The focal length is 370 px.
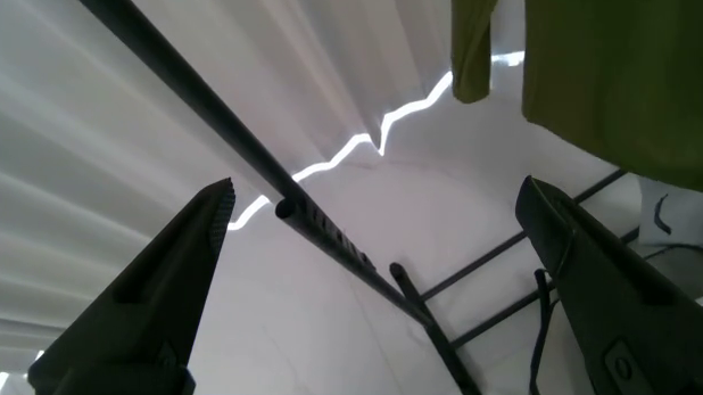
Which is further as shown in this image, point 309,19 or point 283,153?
point 283,153

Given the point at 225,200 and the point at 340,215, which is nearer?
the point at 225,200

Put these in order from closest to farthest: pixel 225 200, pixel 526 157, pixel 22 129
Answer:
1. pixel 225 200
2. pixel 22 129
3. pixel 526 157

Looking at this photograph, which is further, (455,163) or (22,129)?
(455,163)

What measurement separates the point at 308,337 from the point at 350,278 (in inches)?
8.39

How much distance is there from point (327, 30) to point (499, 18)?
1.887ft

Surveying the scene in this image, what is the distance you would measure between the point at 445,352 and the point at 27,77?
1.110 meters

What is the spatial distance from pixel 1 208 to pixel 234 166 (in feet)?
1.895

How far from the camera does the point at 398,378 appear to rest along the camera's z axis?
37.35 inches

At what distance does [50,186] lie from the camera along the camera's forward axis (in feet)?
2.951

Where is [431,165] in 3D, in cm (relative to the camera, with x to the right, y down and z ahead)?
(26.1, -10.3, 120.1)

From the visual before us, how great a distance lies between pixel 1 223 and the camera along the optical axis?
0.903 m

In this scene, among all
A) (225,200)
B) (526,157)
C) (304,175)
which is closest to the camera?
(225,200)

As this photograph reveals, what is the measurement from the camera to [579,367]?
827 mm

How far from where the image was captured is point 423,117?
1.288 metres

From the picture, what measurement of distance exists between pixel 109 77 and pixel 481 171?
1.009 m

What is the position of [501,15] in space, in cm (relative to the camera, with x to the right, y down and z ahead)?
(46.7, -56.8, 114.4)

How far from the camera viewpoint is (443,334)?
3.099ft

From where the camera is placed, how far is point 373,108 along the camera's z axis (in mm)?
1228

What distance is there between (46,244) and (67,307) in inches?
14.38

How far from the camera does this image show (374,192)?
1228mm

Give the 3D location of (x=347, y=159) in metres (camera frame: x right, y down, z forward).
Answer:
(-0.014, -0.134, 1.320)

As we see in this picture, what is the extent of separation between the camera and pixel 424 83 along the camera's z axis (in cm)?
125.2
